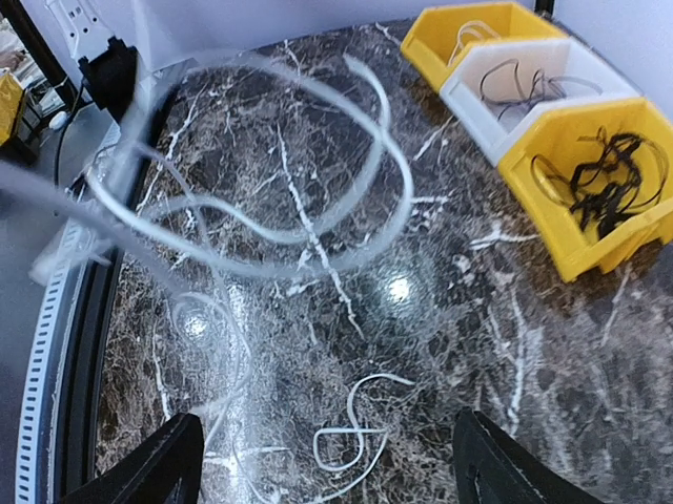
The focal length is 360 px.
Next: the spot at pixel (372, 60) or the spot at pixel (399, 362), which is closer to the camera?
spot at pixel (399, 362)

Depth reading at the spot at pixel (552, 193) in cm? Leave out the unit.
23.7

Out of the spot at pixel (138, 90) and the spot at pixel (568, 57), which is closer in?
spot at pixel (568, 57)

How far would I have to move to get from the spot at pixel (320, 187) to the spot at pixel (568, 57) in a straight line in cm? Leave out the unit.
33.0

From the camera, how far is the spot at pixel (320, 187) in cm? Leave out the unit.
34.5

In this picture, how far from the camera is the spot at pixel (174, 281) in cm? Leave out the unit.
31.8

Find the real distance, not the image one, between the spot at pixel (399, 362) and the spot at pixel (552, 193). Answer in cm. Leave out the unit.
17.3

